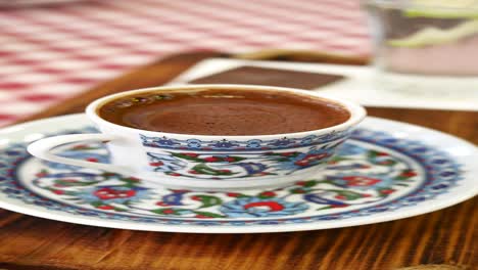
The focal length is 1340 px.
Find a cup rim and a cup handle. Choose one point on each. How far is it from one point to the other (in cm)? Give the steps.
Cup rim: pixel (340, 127), depth ≈ 31.2 cm
Cup handle: pixel (63, 139), depth ≈ 30.2 cm
Offset across the image ≈ 6.3 cm
Depth offset = 31.2 - 30.2 = 1.0 cm
Total distance = sqrt(offset across the image^2 + depth offset^2) = sqrt(6.3^2 + 1.0^2) = 6.4 cm
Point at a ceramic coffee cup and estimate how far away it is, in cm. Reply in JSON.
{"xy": [206, 149], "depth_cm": 30.2}
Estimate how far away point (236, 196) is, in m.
0.308
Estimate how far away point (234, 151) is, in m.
0.303
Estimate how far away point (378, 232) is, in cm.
30.1
